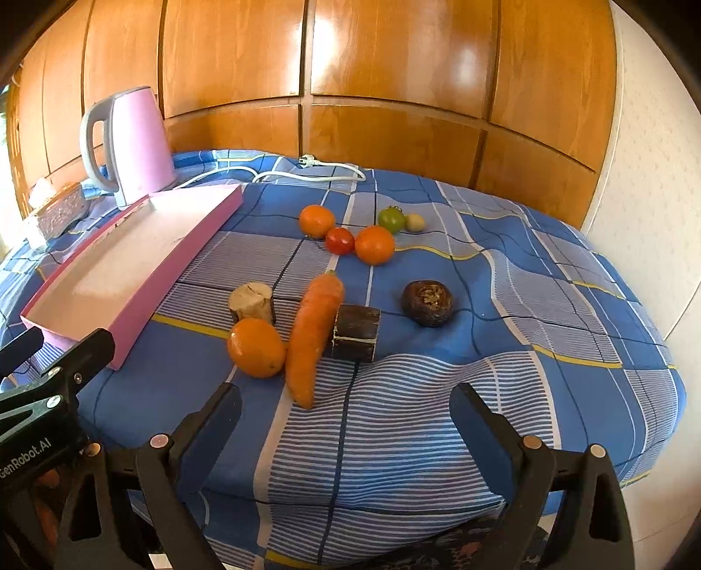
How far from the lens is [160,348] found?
0.540ft

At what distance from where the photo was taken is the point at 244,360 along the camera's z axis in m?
0.147

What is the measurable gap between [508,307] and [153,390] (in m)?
0.302

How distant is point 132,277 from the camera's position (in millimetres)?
220

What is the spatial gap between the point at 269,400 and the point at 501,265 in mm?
272

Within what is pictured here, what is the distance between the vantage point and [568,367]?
16.8 cm

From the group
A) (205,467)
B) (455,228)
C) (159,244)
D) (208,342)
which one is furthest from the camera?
(455,228)

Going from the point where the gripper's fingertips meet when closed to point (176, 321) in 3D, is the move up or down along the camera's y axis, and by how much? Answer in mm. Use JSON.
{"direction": "up", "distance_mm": 24}

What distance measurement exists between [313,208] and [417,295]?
15.6 centimetres

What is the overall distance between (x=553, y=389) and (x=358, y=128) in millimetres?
556

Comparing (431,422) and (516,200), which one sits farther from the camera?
(516,200)

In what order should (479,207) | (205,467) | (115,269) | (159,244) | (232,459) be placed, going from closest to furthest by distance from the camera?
(205,467) < (232,459) < (115,269) < (159,244) < (479,207)

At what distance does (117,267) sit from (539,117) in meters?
0.811

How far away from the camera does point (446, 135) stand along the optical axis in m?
0.458

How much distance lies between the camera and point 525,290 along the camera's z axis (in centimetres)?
25.2

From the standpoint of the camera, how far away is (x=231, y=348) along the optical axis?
150 millimetres

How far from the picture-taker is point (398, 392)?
15.1 centimetres

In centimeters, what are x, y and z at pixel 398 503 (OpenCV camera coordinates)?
(2.7, 9.9, 10.7)

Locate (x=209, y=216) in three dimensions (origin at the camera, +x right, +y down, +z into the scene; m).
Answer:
(-0.153, -0.101, 0.267)

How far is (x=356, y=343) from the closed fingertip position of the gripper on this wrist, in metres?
0.031

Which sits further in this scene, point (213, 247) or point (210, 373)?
point (213, 247)

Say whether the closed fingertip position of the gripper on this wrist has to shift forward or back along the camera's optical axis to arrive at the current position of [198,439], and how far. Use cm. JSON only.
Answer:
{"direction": "back", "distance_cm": 6.2}

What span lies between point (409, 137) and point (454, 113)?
0.115 meters

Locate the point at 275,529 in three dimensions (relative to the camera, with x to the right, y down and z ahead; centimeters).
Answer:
(-3.5, 11.3, 9.9)

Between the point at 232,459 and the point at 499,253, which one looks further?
the point at 499,253

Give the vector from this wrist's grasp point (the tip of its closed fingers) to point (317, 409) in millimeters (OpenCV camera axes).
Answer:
(-16, 22, 16)

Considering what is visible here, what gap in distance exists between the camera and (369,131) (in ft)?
1.565
